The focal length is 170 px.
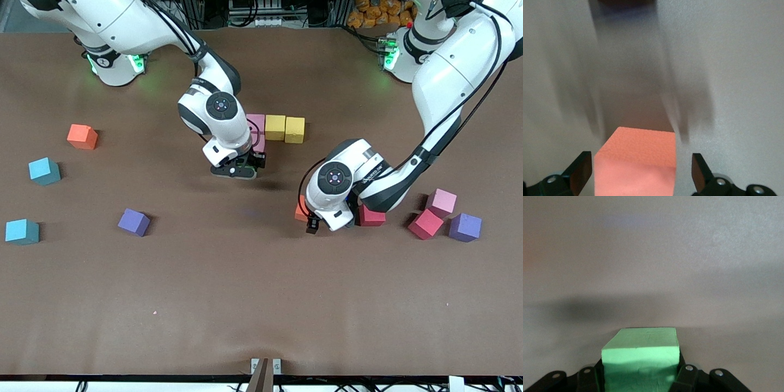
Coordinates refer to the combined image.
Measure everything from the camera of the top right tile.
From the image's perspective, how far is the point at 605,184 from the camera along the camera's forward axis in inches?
4.95

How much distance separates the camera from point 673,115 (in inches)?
6.79

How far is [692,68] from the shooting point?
16.2 cm

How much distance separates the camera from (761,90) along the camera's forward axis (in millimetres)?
159

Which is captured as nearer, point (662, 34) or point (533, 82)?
point (662, 34)

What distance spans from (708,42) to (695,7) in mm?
34

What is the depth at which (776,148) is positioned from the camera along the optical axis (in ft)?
0.55

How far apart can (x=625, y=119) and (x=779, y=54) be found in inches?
6.20

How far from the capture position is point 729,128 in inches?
6.64

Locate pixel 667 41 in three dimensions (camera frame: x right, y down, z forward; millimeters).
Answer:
(13, -53, 160)

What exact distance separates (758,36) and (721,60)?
37mm

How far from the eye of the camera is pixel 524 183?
0.10 metres

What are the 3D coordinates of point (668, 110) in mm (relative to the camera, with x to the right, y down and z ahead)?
(15, 12, 172)

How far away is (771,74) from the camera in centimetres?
15.5

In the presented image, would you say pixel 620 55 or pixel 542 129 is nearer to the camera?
pixel 620 55

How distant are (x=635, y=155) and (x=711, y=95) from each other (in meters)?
0.09

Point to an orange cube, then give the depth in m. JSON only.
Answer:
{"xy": [636, 166], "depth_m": 0.120}
